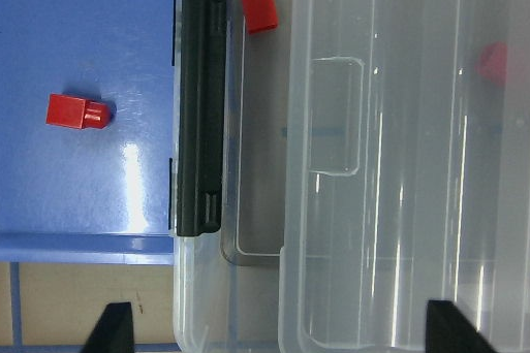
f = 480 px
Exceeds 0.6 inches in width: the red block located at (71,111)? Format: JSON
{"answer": true}

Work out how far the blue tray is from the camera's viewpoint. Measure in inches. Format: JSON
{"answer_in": 19.9}

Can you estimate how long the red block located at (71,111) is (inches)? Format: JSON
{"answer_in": 2.4}

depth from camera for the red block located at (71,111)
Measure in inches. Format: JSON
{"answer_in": 18.9}

